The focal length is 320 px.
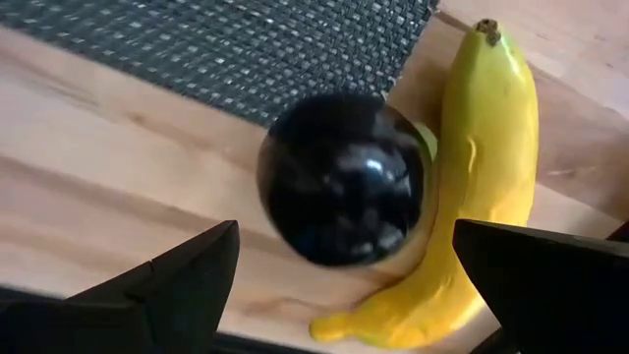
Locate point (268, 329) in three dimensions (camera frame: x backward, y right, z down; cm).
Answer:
(-22.3, -3.7, 10.8)

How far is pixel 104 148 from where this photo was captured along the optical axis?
14.3 centimetres

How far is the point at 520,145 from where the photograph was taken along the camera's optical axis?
116mm

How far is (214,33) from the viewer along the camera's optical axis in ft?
0.394

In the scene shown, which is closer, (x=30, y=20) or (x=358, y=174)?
(x=358, y=174)

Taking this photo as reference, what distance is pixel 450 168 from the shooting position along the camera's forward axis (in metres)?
0.135

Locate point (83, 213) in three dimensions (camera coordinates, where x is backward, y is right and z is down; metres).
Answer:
(-0.162, -0.122, 0.019)

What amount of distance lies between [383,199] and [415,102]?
0.062m

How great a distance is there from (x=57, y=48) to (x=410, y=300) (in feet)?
0.654

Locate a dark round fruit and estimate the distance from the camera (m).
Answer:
(343, 177), 0.094 m

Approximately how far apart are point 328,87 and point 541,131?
4.03 inches

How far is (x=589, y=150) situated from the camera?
154 mm

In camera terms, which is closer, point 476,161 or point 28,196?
point 476,161

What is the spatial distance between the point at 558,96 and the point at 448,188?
63 millimetres

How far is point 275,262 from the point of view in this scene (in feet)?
0.613

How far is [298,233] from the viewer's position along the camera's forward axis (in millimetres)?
103

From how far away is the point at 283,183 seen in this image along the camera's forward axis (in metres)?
0.102

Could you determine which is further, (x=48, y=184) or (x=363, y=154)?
(x=48, y=184)
